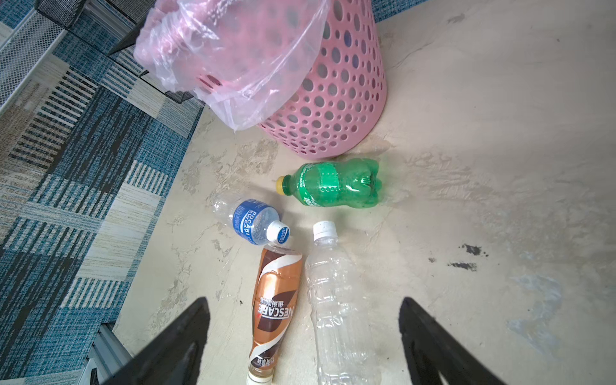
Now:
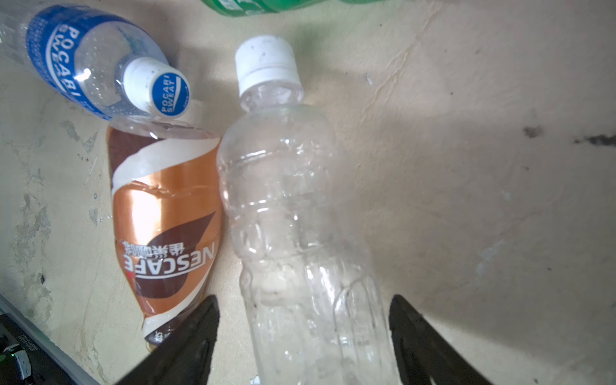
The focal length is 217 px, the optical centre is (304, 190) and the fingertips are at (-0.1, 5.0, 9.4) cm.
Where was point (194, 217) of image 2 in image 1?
[289, 289]
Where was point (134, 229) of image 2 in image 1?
[266, 292]
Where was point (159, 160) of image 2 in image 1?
[282, 263]
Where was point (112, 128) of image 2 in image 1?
[266, 249]
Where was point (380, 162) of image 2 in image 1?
[373, 269]
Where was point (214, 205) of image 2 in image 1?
[296, 286]
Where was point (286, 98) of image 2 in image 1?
[331, 241]
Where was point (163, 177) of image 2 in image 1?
[282, 270]
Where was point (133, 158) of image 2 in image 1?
[274, 261]
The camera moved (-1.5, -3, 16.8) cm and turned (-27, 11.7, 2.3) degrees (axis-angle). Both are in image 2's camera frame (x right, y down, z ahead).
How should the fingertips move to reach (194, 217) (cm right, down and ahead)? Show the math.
Same point in image 1: (289, 289)
Lens distortion: small
With the camera's turn undone = (289, 289) rotated by (27, -11.7, -2.3) degrees = (248, 183)
Shift in x = 248 - 194 = 54 px
Pixels from centre = 248 - 304 = -56 px
Depth = (focal length * move right - pixels from centre * move ahead) / shift = (217 * (-1.5) - (-56) * 16.8) / 54 = (-325.5 - (-940.8)) / 54 = 615.3 / 54 = 11.4 cm
Right of the camera = (x - centre x) * depth / focal length = (194 - 304) * 11.4 / 217 = -5.8 cm
Down from the camera = (y - centre y) * depth / focal length = (217 - 190) * 11.4 / 217 = 1.4 cm
Offset = (right, down, depth) - fingertips = (-5.8, 1.4, 11.4) - (-0.1, 5.0, 9.4) = (-5.7, -3.6, 2.0) cm
Between the fingers? no
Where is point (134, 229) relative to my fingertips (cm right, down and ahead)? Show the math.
Same point in image 1: (266, 292)
Lens distortion: small
With the camera's turn undone = (266, 292) rotated by (27, -11.7, -2.3) degrees = (226, 187)
Shift in x = 226 - 134 = 92 px
Pixels from centre = 226 - 304 = -78 px
Depth = (focal length * move right - pixels from centre * move ahead) / shift = (217 * (-1.5) - (-78) * 16.8) / 92 = (-325.5 - (-1310.4)) / 92 = 984.9 / 92 = 10.7 cm
Right of the camera = (x - centre x) * depth / focal length = (134 - 304) * 10.7 / 217 = -8.4 cm
Down from the camera = (y - centre y) * depth / focal length = (229 - 190) * 10.7 / 217 = 1.9 cm
Offset = (right, down, depth) - fingertips = (-8.4, 1.9, 10.7) - (-0.1, 5.0, 9.4) = (-8.3, -3.1, 1.3) cm
Between the fingers? no
